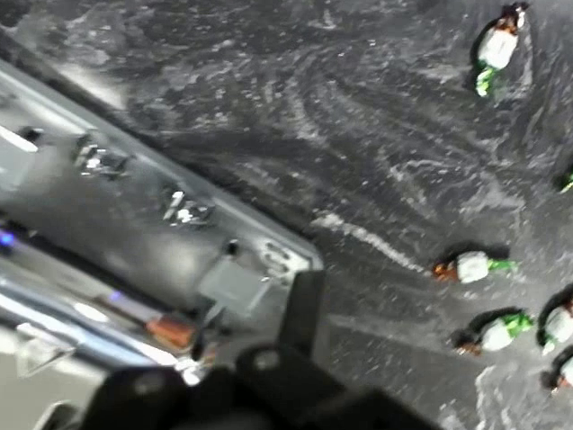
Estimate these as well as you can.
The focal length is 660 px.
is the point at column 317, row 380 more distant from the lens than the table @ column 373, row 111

No

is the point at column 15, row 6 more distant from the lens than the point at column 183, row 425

Yes

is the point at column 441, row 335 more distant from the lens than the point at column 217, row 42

Yes

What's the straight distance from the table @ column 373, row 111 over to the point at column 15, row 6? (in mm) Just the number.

226

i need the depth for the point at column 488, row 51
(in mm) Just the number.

420

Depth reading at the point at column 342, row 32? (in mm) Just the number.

423

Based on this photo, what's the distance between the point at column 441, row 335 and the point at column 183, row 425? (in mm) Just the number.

427

